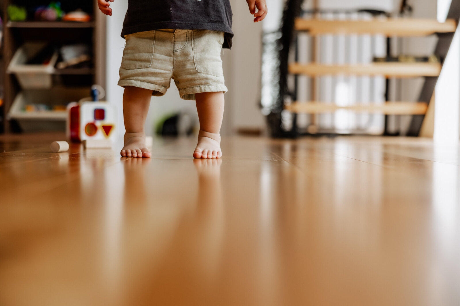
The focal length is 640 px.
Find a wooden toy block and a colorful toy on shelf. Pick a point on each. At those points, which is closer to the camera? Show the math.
Wooden toy block: at (97, 143), depth ≈ 202.4 cm
Colorful toy on shelf: at (92, 119), depth ≈ 229.1 cm
Compare the depths: 202.4 < 229.1
Closer: wooden toy block
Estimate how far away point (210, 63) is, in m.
1.794
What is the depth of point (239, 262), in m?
1.114
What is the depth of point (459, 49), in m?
2.932
